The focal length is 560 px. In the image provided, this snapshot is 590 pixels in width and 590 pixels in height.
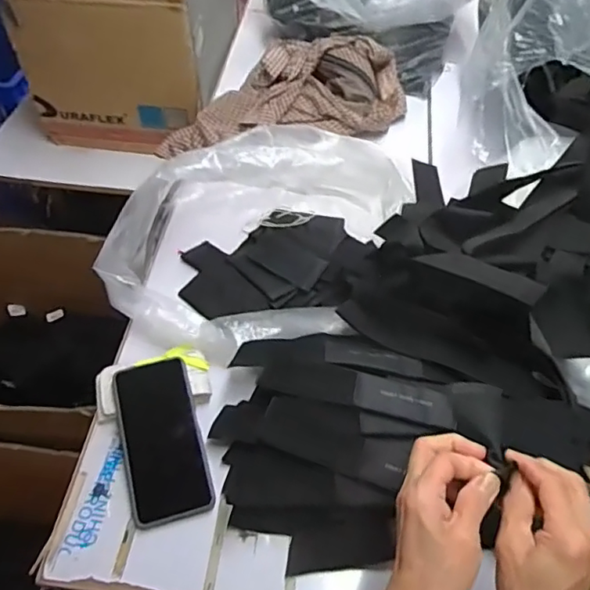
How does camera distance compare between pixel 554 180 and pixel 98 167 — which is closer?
pixel 554 180

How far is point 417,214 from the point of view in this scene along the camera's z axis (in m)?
0.702

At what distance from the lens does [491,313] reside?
0.595 metres

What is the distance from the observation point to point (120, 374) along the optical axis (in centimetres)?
60.5

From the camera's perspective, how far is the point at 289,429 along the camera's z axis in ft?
1.822

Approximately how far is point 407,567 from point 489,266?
33.9 cm

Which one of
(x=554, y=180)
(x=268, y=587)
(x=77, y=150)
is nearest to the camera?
(x=268, y=587)

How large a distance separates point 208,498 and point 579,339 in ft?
1.329

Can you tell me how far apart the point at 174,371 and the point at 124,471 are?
0.112 meters

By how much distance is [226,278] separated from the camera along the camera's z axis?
0.724 metres

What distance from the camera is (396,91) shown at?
978 mm

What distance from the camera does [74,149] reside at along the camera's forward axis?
104.0cm

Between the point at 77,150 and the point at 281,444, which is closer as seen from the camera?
the point at 281,444

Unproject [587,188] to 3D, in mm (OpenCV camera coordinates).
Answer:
(314, -114, 601)

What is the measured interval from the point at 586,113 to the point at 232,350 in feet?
1.838

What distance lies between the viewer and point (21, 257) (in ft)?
4.094

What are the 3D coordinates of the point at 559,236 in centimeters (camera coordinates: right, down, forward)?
(28.7, -6.3, 60.7)

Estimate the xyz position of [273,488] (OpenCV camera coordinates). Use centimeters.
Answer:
(-2.1, 18.9, 54.5)

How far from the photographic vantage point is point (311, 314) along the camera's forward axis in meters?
0.658

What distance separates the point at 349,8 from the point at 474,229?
0.542 m

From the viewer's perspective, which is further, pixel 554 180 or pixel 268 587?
pixel 554 180

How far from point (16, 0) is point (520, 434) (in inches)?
36.06

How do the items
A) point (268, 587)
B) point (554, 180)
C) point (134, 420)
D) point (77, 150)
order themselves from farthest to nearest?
point (77, 150)
point (554, 180)
point (134, 420)
point (268, 587)
